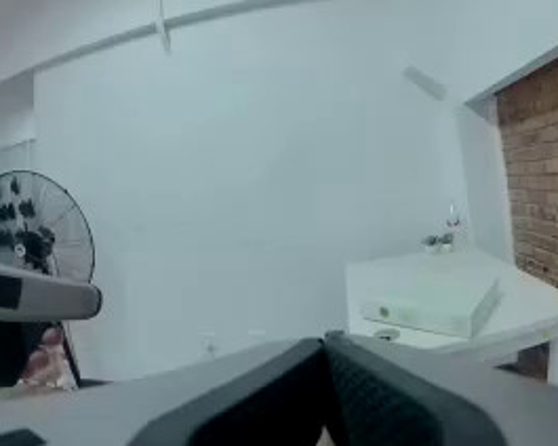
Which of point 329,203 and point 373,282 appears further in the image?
point 329,203

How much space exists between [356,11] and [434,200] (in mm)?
1086

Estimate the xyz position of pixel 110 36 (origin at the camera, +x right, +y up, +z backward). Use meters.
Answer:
(-1.039, 1.070, -1.621)

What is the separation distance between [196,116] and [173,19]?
1.944 ft

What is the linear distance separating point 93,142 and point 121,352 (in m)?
1.30

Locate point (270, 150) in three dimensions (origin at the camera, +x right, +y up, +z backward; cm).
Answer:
(-4.7, 36.7, -159.0)

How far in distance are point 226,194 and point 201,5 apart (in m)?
1.06

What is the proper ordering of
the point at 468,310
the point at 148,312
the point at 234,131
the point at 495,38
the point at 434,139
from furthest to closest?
the point at 148,312
the point at 234,131
the point at 434,139
the point at 495,38
the point at 468,310

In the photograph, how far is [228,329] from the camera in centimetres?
175.1

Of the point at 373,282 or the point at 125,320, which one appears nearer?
the point at 373,282

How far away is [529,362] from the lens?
1.15m

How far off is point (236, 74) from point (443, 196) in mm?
1249

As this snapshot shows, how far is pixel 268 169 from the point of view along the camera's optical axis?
63.14 inches

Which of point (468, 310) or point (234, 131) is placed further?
point (234, 131)

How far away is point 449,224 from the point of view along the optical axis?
4.322ft

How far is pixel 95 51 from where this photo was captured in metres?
1.70

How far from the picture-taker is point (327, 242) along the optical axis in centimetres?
159.4

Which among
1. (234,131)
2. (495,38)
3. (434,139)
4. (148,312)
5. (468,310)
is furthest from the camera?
(148,312)

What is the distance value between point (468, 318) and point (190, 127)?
1540 millimetres

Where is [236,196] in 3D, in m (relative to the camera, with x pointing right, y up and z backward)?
(-0.219, 0.134, -1.651)

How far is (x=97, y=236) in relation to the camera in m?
1.84

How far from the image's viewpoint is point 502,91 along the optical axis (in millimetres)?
1118

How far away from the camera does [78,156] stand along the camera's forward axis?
5.902 feet
